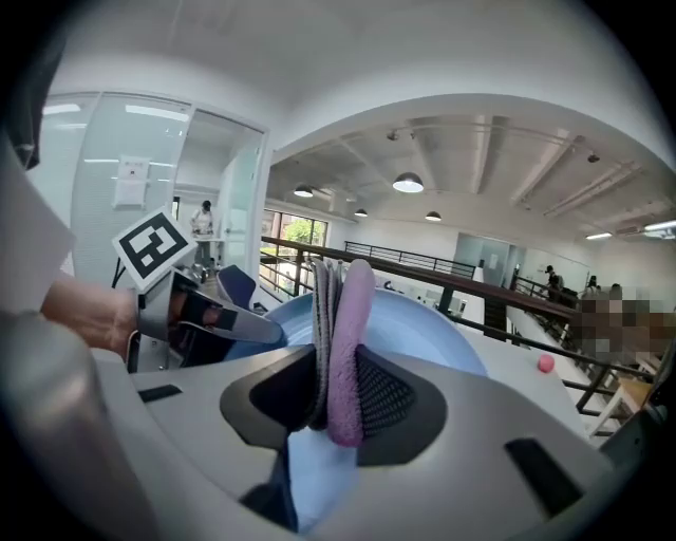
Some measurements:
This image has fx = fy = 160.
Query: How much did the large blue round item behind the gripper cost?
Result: Can't tell from the photo.
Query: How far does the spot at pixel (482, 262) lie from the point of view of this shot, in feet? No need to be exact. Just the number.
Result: 15
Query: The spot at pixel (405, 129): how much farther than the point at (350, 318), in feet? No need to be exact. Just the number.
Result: 7
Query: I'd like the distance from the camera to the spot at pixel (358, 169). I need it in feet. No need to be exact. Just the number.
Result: 16
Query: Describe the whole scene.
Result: A gripper holds a soft-looking purple item and a grey layered item in front of a large blue round object on a white surface. Beyond it is a bright, white-walled indoor space with dark railings, hanging lamps and glass panels. A few people are visible in the background.
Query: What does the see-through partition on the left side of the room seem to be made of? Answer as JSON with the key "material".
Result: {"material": "glass"}
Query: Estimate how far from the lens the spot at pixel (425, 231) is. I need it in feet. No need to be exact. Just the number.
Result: 19
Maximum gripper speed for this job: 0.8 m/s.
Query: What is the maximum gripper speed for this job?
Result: 0.8 m/s
